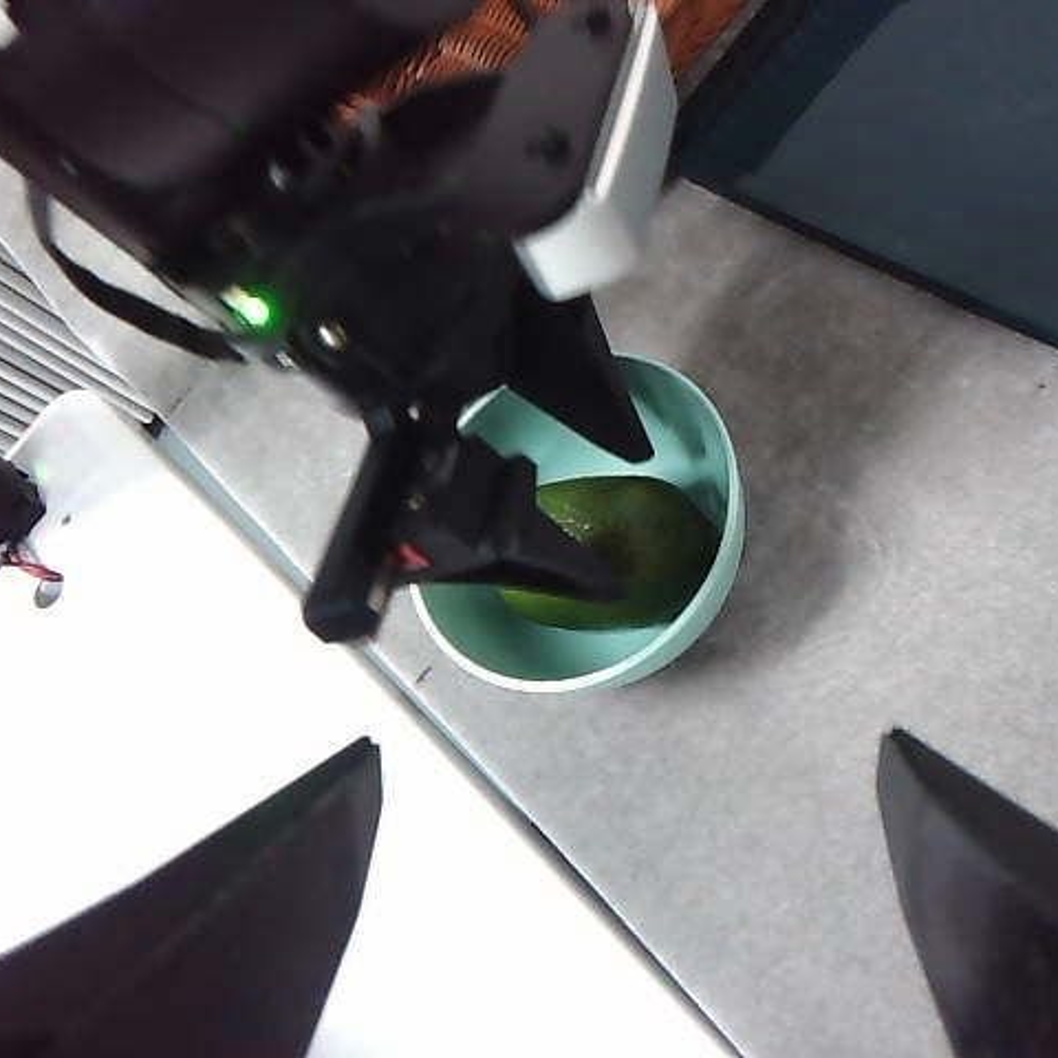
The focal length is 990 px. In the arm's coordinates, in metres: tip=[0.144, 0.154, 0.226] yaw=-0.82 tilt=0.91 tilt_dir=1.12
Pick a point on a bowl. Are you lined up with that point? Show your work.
Bowl: at (704, 474)
Spot straight below the gripper: (917, 912)
Offset right in the image ~ -0.051 m
Offset up in the image ~ 0.143 m
Image right, in the arm's axes = (cos(yaw), sin(yaw)) = (cos(-0.82), sin(-0.82)) = (0.682, -0.731)
Image up, in the arm's axes = (-sin(yaw), cos(yaw)) = (0.731, 0.682)
Move = offset right * image right + offset up * image up = -0.051 * (0.682, -0.731) + 0.143 * (0.731, 0.682) = (0.070, 0.135) m
New position = tip + move = (0.144, 0.154) + (0.070, 0.135) = (0.214, 0.289) m
Length of the move = sqrt(0.070**2 + 0.135**2) = 0.152 m
Lined up (within 0.02 m)? 0.152 >= 0.02, so no
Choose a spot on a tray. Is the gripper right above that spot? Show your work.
Tray: at (1050, 177)
Spot straight below the gripper: (917, 912)
Offset right in the image ~ 0.079 m
Offset up in the image ~ 0.243 m
Image right, in the arm's axes = (cos(yaw), sin(yaw)) = (cos(-0.82), sin(-0.82)) = (0.682, -0.731)
Image up, in the arm's axes = (-sin(yaw), cos(yaw)) = (0.731, 0.682)
Move = offset right * image right + offset up * image up = 0.079 * (0.682, -0.731) + 0.243 * (0.731, 0.682) = (0.232, 0.108) m
New position = tip + move = (0.144, 0.154) + (0.232, 0.108) = (0.376, 0.262) m
Length of the move = sqrt(0.232**2 + 0.108**2) = 0.256 m
Lined up (within 0.02 m)? 0.256 >= 0.02, so no
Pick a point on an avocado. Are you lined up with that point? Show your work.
Avocado: at (611, 545)
Spot straight below the gripper: (917, 912)
Offset right in the image ~ -0.074 m
Offset up in the image ~ 0.107 m
Image right, in the arm's axes = (cos(yaw), sin(yaw)) = (cos(-0.82), sin(-0.82)) = (0.682, -0.731)
Image up, in the arm's axes = (-sin(yaw), cos(yaw)) = (0.731, 0.682)
Move = offset right * image right + offset up * image up = -0.074 * (0.682, -0.731) + 0.107 * (0.731, 0.682) = (0.028, 0.127) m
New position = tip + move = (0.144, 0.154) + (0.028, 0.127) = (0.172, 0.281) m
Length of the move = sqrt(0.028**2 + 0.127**2) = 0.130 m
Lined up (within 0.02 m)? 0.130 >= 0.02, so no
